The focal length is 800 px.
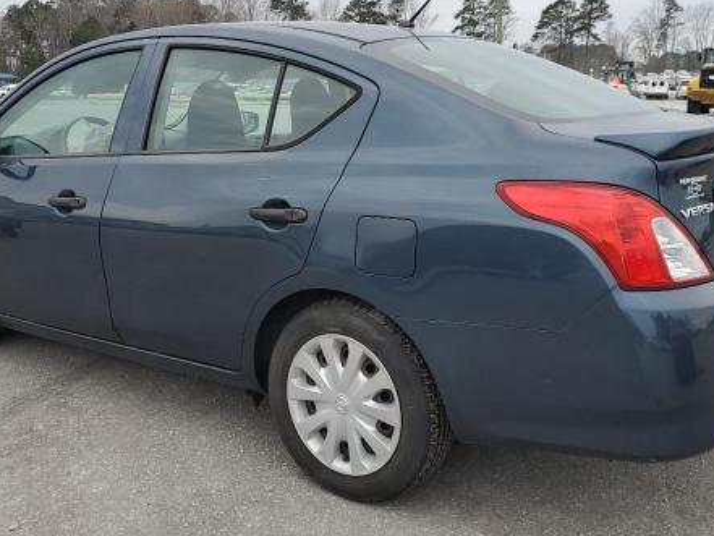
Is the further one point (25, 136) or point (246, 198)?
point (25, 136)

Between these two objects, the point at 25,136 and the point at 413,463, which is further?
the point at 25,136

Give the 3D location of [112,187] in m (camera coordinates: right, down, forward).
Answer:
(-0.97, -0.32, 3.15)

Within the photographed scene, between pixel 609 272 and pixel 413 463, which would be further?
pixel 413 463

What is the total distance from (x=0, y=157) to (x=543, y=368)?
271 centimetres

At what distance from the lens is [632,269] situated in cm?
215

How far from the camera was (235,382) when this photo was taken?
9.85 ft

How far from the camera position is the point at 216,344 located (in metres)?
2.97

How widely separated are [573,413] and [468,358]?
0.33 metres

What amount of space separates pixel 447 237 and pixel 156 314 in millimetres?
1324

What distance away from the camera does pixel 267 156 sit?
2.79 meters

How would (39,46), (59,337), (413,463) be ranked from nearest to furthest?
(413,463), (59,337), (39,46)

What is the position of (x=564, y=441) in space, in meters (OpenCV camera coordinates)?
(0.59, 0.50, 2.33)

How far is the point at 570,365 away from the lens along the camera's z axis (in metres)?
2.24

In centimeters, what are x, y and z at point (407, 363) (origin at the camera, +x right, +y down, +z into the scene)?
(15, 29, 249)

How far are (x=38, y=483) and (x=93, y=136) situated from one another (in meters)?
1.41

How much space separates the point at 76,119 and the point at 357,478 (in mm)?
2032

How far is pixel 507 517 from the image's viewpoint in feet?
8.82

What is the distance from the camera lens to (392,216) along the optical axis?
8.00 ft

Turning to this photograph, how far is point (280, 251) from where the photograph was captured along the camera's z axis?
8.75ft

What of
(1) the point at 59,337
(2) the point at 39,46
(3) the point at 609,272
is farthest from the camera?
(2) the point at 39,46

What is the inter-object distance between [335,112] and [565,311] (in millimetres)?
1034

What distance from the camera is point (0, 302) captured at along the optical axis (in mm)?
3731
